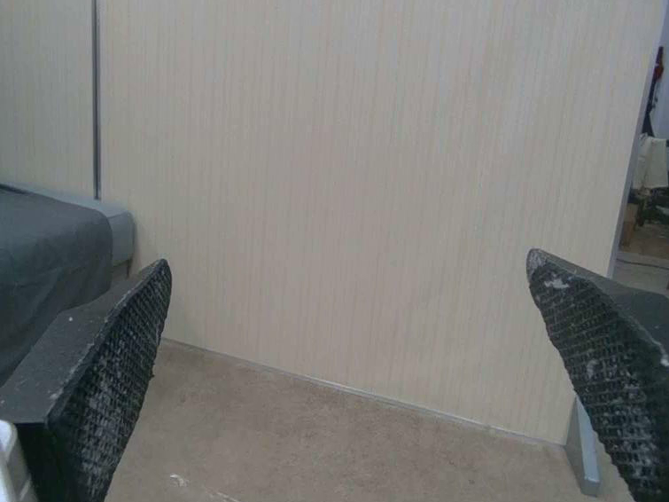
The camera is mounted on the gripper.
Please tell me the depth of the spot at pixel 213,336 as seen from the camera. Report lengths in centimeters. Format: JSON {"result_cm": 111.1}
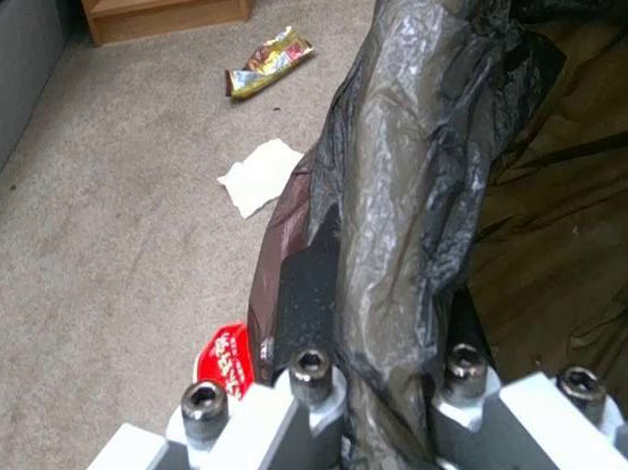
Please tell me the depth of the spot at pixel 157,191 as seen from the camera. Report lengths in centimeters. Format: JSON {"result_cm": 85.3}
